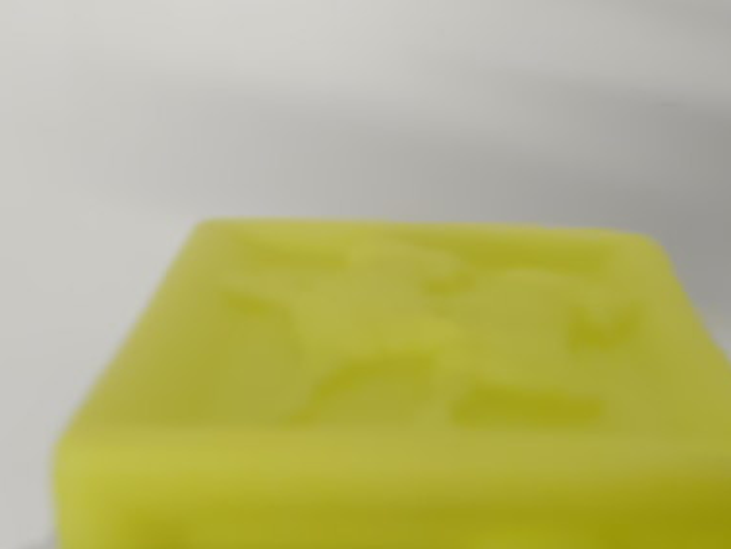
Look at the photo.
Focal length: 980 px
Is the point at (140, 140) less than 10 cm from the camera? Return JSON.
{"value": false}
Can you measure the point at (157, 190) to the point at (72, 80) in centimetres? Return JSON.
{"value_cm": 3.9}
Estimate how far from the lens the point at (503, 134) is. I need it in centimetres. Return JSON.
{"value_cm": 27.5}
